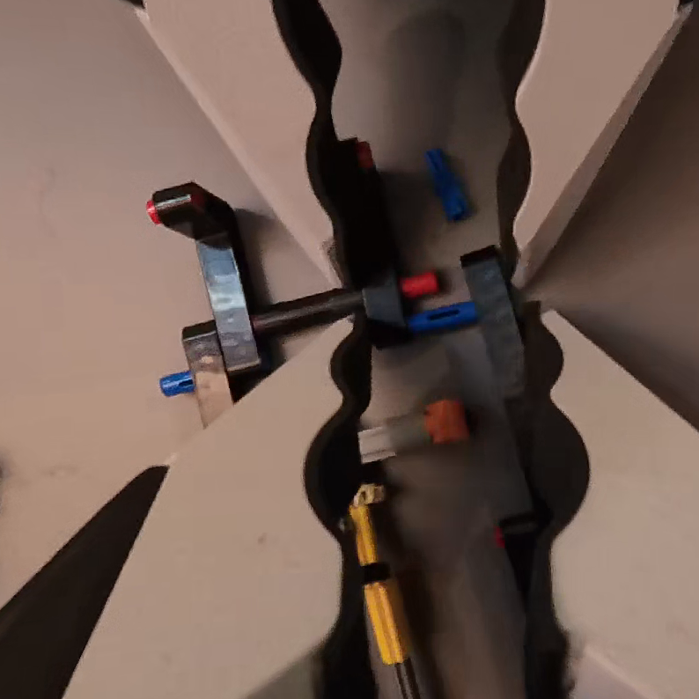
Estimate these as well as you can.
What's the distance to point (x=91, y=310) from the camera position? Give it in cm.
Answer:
17.5
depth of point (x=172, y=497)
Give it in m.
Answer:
0.091
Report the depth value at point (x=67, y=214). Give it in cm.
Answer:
17.7
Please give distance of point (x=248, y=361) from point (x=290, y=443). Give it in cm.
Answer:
6.1
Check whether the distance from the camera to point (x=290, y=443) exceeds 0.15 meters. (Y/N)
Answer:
N.
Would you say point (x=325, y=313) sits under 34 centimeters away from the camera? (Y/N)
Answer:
Y.
